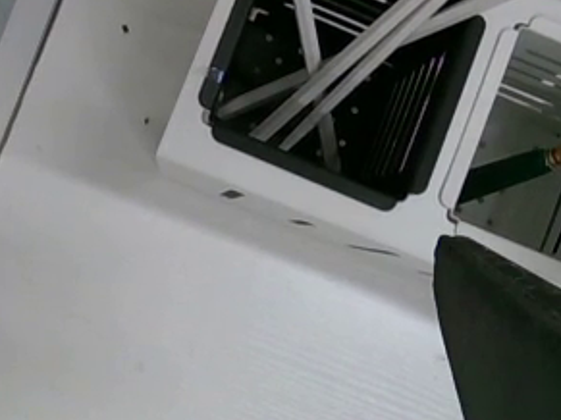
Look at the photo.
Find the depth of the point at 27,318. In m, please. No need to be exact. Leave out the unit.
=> 0.37
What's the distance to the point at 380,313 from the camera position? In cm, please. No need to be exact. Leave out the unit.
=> 39
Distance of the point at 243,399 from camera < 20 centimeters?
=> No.
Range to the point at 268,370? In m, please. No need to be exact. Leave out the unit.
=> 0.39
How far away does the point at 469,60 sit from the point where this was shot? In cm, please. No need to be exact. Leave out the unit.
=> 27
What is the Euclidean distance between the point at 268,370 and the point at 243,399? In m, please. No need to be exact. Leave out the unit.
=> 0.02
